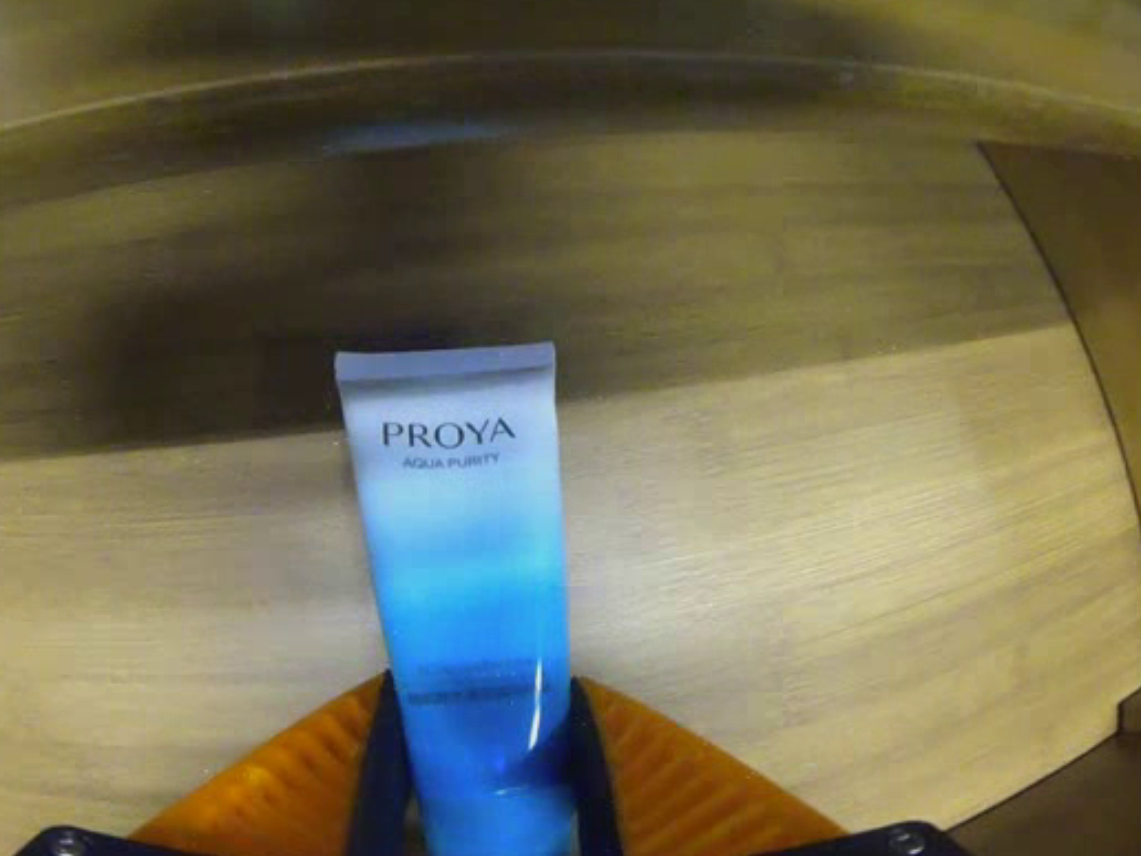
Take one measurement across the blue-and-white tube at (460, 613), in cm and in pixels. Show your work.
Physical size: about 3.3 cm
Edges: (380, 618), (566, 607)
Apparent size = sqrt((566 - 380)^2 + (618 - 607)^2) = 186 px
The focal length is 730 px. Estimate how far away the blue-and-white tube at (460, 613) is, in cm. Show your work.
Distance = focal length * physical size / apparent size = 730 * 3.3 / 186 = 13.0 cm
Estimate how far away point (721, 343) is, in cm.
19.0
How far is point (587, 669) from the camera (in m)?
0.156
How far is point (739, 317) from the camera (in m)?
0.193
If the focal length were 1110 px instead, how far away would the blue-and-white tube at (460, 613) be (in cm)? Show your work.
Distance = focal length * physical size / apparent size = 1110 * 3.3 / 186 = 19.7 cm
